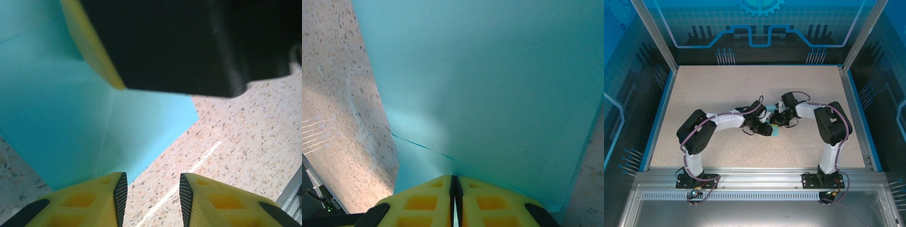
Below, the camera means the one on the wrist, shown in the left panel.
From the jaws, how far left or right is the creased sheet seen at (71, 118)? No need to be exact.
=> left by 4 centimeters
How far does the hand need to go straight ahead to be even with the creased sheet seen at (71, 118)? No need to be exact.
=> 1 centimeter
